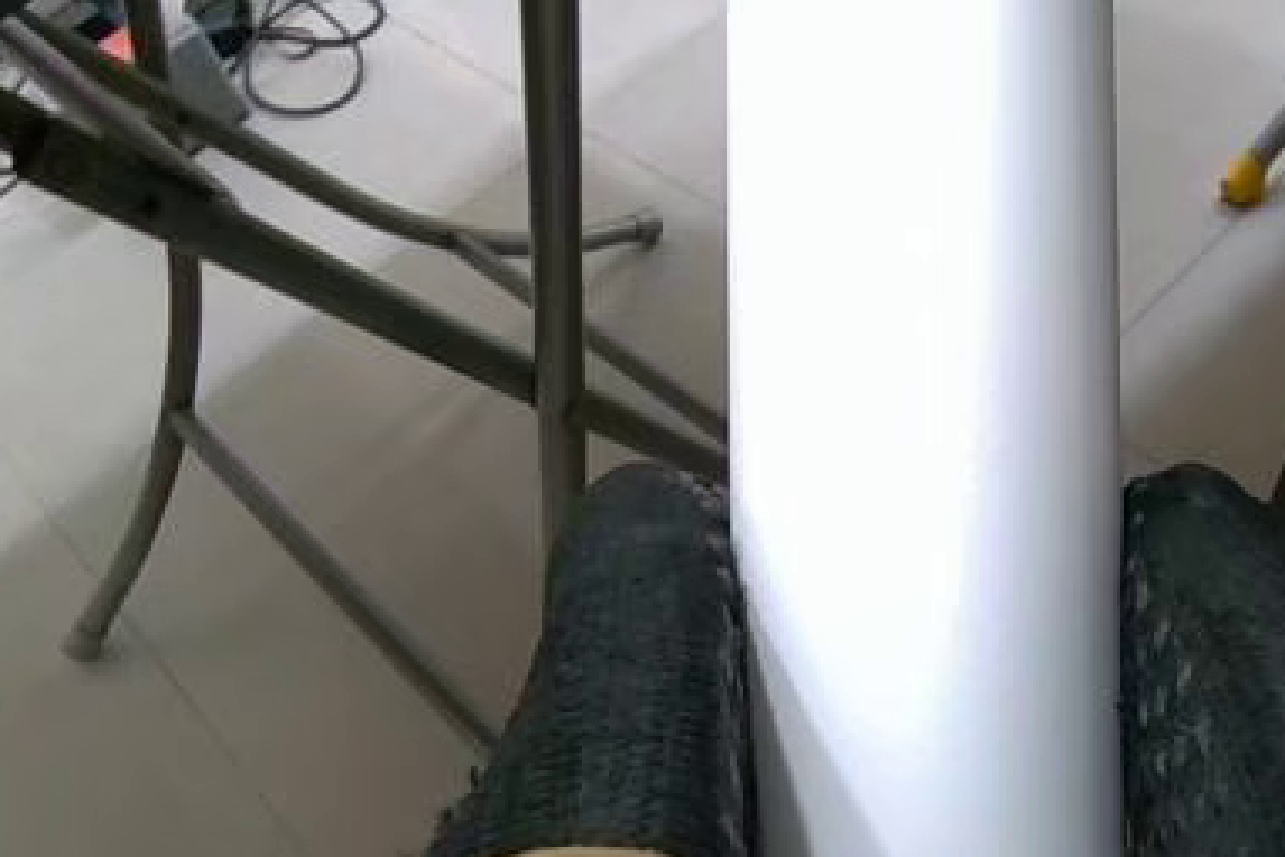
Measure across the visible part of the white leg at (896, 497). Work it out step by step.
True span ≈ 2.5 cm
Opposite edges: (736, 499), (1119, 495)
Span in the image = √((1119 − 736)² + (499 − 495)²) = 383 px
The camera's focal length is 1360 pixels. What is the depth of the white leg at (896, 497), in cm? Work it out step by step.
Depth = focal length × true span / span in the image = 1360 × 2.5 / 383 = 8.9 cm
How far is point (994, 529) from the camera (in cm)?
8.2
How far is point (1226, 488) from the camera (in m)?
0.09
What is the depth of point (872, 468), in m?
0.08
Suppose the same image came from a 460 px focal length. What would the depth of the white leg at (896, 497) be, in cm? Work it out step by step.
Depth = focal length × true span / span in the image = 460 × 2.5 / 383 = 3.0 cm
